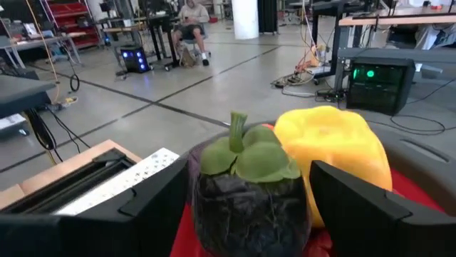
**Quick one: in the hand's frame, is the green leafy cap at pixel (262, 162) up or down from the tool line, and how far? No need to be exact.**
10 millimeters up.

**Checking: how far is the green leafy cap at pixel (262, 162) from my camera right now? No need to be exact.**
About 96 millimeters.

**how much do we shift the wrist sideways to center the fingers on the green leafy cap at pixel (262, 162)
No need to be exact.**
3 millimeters right.

